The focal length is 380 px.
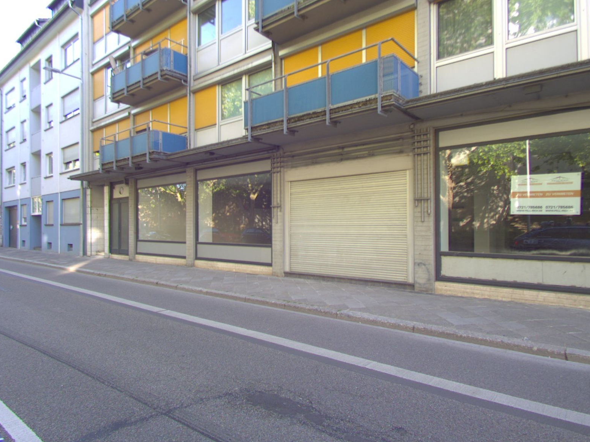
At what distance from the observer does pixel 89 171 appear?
17.8 meters

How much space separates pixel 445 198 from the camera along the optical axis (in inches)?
328

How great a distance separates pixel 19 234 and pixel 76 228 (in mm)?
9721

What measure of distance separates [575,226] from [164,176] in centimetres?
1820

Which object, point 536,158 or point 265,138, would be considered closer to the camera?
point 265,138

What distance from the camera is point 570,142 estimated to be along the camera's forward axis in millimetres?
7634

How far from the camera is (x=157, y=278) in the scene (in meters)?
10.8

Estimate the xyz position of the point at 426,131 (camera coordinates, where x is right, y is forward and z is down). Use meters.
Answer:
(2.71, 8.08, -1.80)

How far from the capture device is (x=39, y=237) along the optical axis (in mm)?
23789

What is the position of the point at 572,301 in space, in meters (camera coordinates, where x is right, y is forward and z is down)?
(4.64, 6.75, 1.31)

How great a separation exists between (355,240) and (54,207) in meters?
19.0

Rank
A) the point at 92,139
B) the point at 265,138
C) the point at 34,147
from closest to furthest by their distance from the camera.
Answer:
the point at 265,138 → the point at 92,139 → the point at 34,147

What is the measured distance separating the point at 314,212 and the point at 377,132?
8.18 ft

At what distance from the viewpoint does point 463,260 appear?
778cm

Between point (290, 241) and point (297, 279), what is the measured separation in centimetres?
102

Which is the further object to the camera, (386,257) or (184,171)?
(184,171)

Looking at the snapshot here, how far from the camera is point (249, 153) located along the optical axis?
1112 cm

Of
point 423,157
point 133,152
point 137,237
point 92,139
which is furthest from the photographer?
point 92,139

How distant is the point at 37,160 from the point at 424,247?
25533 millimetres

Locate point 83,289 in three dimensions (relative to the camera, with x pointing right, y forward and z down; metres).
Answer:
(-5.49, 9.41, 1.74)

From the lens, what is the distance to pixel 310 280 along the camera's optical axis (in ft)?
32.5

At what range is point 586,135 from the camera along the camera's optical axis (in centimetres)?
706

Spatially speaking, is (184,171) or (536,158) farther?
(184,171)
